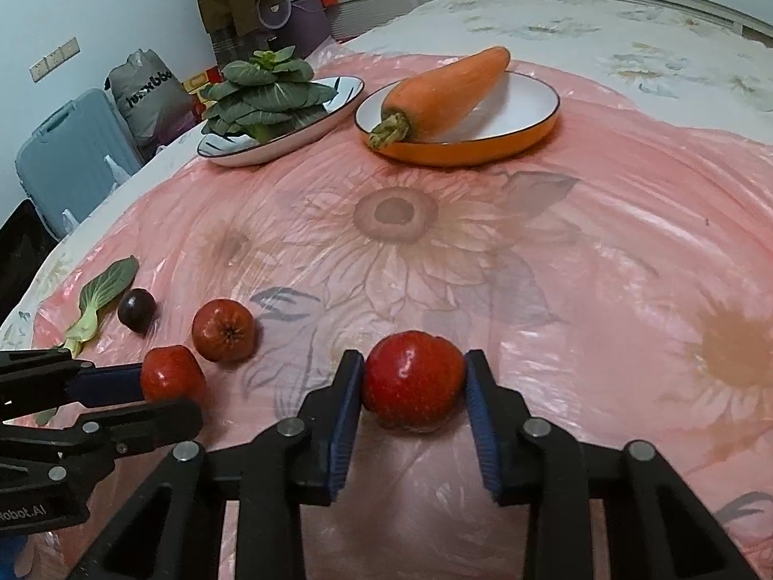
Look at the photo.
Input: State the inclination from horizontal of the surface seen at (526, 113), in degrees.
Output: 15
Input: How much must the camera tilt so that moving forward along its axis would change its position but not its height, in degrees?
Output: 50
